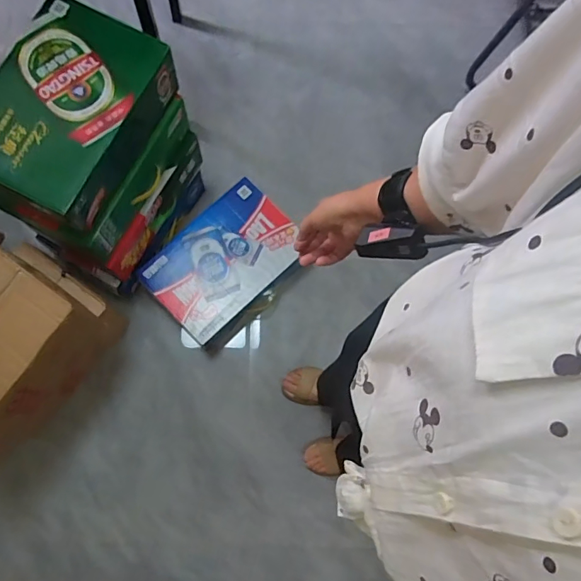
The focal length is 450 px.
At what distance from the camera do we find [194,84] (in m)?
1.55

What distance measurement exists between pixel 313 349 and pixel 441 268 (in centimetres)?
100.1

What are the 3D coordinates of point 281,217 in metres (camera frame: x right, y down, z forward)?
(-0.029, -0.196, 1.278)

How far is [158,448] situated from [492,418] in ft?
3.77

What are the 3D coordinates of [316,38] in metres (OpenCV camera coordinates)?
(0.082, -0.838, 1.639)

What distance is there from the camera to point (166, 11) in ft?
5.23

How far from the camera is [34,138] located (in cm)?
88.6

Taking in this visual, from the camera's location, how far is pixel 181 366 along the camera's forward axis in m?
1.27

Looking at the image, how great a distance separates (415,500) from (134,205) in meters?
0.98

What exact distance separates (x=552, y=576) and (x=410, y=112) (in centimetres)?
155.8

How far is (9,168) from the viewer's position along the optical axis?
2.830 feet

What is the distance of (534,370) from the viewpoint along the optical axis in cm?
18.3

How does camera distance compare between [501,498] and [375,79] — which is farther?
[375,79]

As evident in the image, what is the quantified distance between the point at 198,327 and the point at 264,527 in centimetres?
56.4

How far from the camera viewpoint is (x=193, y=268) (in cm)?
120.7

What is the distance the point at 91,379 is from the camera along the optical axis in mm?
1236

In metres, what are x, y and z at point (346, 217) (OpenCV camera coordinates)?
(0.065, -0.083, 0.553)

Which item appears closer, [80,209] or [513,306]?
[513,306]

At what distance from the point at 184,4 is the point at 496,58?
40.31 inches

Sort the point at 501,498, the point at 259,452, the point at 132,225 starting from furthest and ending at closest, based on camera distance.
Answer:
the point at 259,452
the point at 132,225
the point at 501,498

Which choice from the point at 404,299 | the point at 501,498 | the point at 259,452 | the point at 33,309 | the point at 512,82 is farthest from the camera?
the point at 259,452

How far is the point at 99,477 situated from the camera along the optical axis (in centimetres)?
116.6

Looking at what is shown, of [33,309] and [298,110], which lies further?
[298,110]
